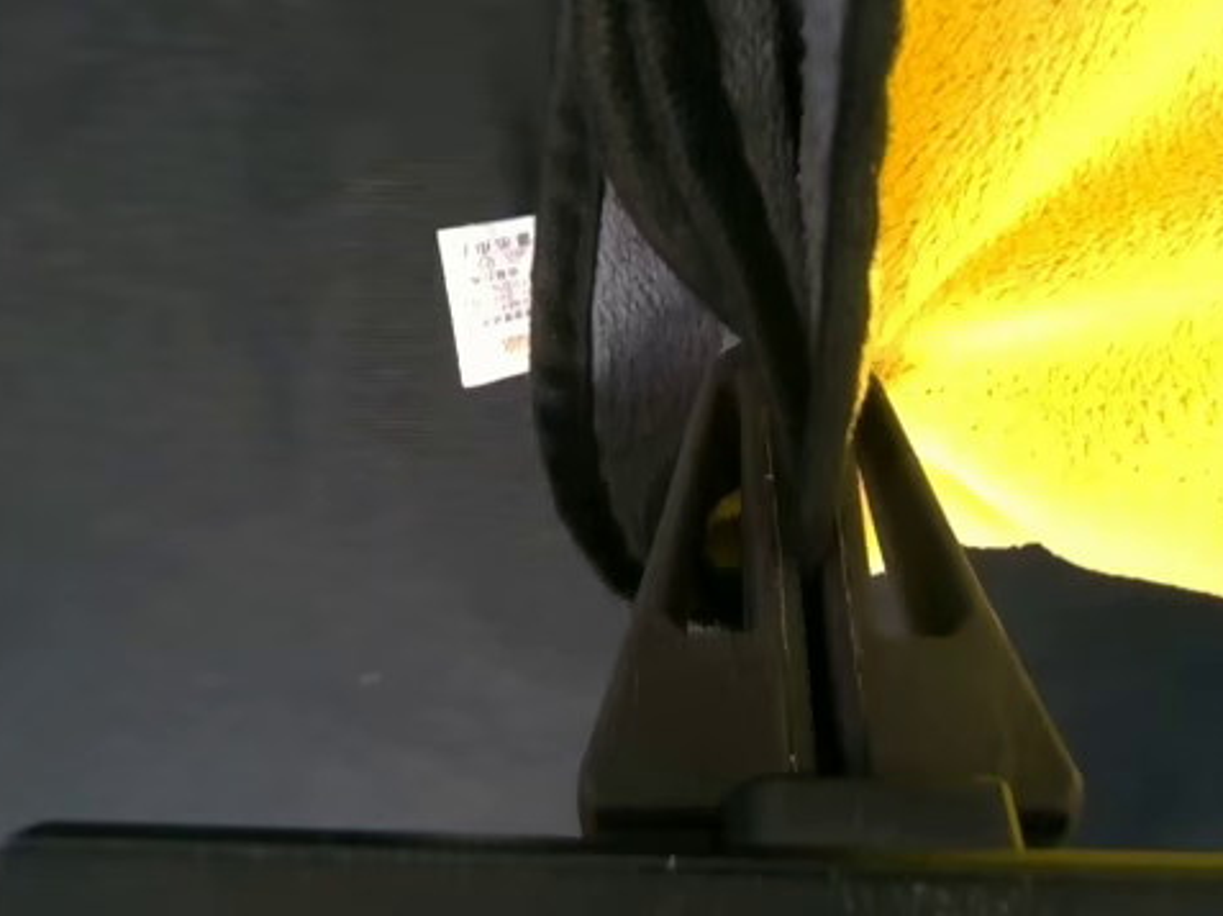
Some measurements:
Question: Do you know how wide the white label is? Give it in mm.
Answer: 15 mm.

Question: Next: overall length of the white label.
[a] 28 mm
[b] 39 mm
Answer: [a] 28 mm

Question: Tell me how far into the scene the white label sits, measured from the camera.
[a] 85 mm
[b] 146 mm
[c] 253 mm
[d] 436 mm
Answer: [b] 146 mm

